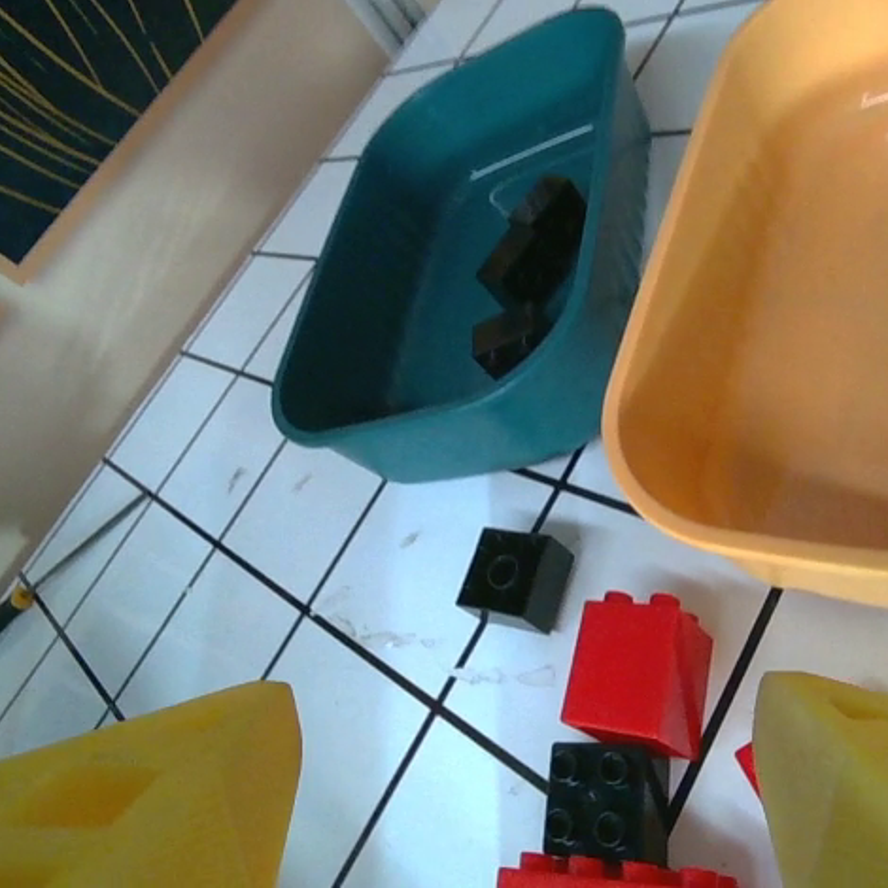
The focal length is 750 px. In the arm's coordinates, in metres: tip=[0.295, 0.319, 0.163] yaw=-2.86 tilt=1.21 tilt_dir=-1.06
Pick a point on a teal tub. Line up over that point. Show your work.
Teal tub: pixel (382, 382)
Spot straight below the gripper: (824, 886)
Error right in the image ≈ -0.157 m
Error up in the image ≈ 0.241 m
Image right, in the arm's axes = (cos(yaw), sin(yaw)) = (cos(-2.86), sin(-2.86)) = (-0.961, -0.278)
Image up, in the arm's axes = (-sin(yaw), cos(yaw)) = (0.278, -0.961)
Move = error right · image right + error up · image up = -0.157 · (-0.961, -0.278) + 0.241 · (0.278, -0.961) = (0.218, -0.188) m
Goal = tip + move = (0.295, 0.319) + (0.218, -0.188) = (0.513, 0.131) m
Distance to move = √(0.218² + (-0.188)²) = 0.288 m
Lined up already (within 0.02 m)? 0.288 ≥ 0.02, so no
